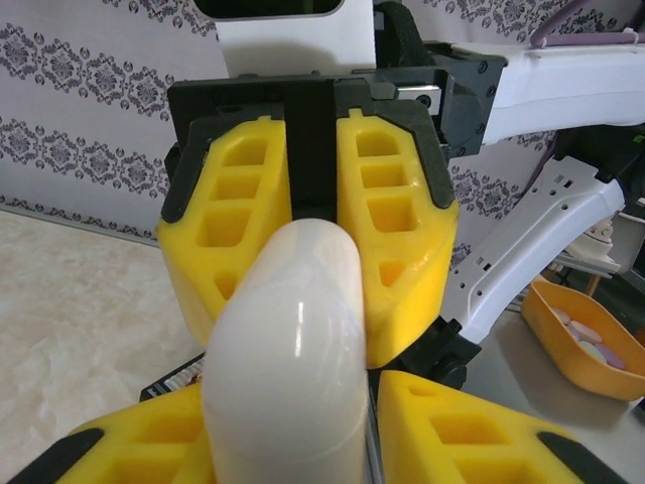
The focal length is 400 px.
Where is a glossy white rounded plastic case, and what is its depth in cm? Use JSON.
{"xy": [285, 387], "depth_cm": 5.1}
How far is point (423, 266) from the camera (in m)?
0.080
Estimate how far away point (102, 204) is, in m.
0.668
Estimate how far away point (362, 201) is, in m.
0.090
